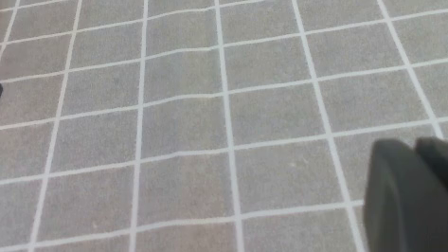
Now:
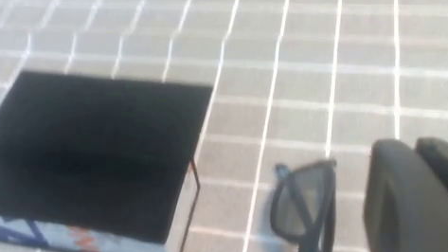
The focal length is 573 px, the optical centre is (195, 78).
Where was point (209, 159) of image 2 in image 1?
[13, 61]
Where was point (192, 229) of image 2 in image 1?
out of view
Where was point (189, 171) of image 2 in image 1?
out of view
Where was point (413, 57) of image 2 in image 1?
out of view
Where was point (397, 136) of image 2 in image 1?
out of view
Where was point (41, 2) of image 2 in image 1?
out of view
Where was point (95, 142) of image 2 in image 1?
out of view
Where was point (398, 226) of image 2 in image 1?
on the gripper
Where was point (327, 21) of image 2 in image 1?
out of view
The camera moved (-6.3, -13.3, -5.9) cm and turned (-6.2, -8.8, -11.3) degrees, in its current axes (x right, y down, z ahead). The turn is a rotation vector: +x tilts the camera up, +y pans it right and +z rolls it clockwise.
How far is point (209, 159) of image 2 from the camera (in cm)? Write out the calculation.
Same point in image 1: (13, 61)
Lens distortion: small
Without the rotation = (13, 61) rotated by (6.2, 8.8, 11.3) degrees = (117, -26)
Parallax in y = -26 - 159 = -185 px
Pixels from centre = -26 - 78 = -104 px
Depth = (focal length * move down - pixels from centre * move ahead) / parallax = (573 * (-13.3) - (-104) * (-5.9)) / (-185) = (-7620.9 - 613.6) / (-185) = -8234.5 / (-185) = 44.5 cm
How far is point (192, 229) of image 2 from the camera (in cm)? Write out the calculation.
Same point in image 1: out of view, so can't triangulate
Depth: about 40.8 cm
